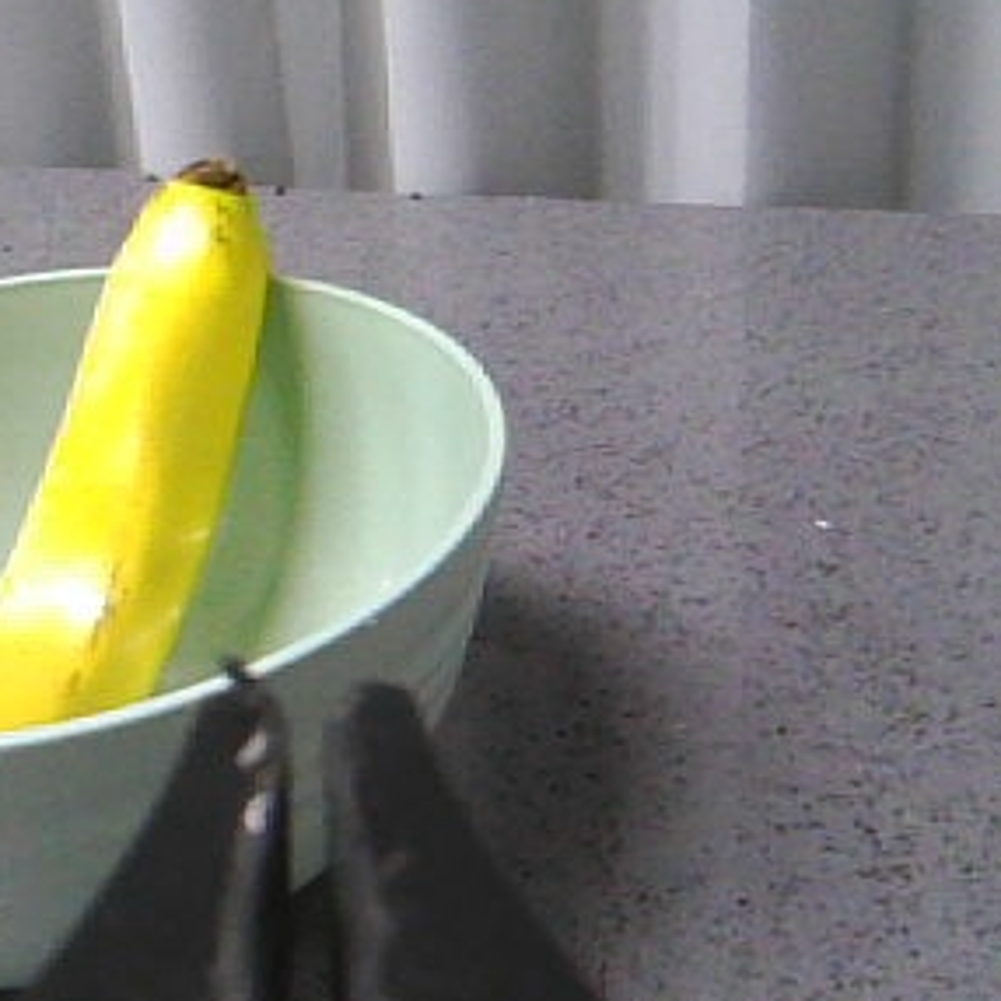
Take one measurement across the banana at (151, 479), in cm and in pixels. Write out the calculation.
Real span ≈ 4.3 cm
Endpoints: (55, 440), (223, 509)
Apparent span = √((223 - 55)² + (509 - 440)²) = 182 px
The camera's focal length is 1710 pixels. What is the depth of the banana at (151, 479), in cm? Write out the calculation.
Distance from the camera = focal length × real span / apparent span = 1710 × 4.3 / 182 = 40.4 cm
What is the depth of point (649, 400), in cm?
55.7
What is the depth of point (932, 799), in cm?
37.2
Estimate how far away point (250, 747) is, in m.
0.102
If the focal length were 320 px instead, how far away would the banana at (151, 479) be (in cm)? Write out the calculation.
Distance from the camera = focal length × real span / apparent span = 320 × 4.3 / 182 = 7.6 cm
